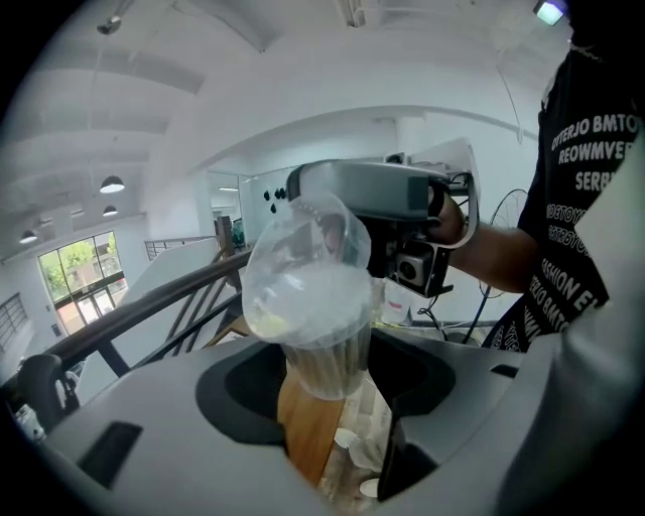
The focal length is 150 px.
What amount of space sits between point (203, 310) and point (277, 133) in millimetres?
2490

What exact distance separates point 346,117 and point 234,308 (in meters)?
2.88

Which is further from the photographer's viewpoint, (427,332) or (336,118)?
(427,332)

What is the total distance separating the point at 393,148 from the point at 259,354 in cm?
368.0

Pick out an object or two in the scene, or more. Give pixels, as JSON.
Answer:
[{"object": "clear lid", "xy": [303, 253]}, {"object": "container", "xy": [307, 303]}]

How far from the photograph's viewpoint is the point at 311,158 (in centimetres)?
312.3

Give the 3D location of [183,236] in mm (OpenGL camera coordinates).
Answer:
(-3207, 483, -2752)

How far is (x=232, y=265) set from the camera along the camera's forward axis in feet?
2.46

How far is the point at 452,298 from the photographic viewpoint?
131.3 centimetres

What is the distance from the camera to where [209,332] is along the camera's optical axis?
5.886 feet

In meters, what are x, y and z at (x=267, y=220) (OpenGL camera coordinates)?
(-1.523, 1.003, -3.909)

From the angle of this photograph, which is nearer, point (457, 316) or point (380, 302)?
point (457, 316)

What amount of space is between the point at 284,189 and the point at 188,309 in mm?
3201

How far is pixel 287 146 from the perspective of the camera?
3.13 metres

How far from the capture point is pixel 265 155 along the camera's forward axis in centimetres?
335.4

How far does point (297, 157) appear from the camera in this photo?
3192mm

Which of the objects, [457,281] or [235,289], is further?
[235,289]

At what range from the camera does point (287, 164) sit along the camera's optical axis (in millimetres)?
3316
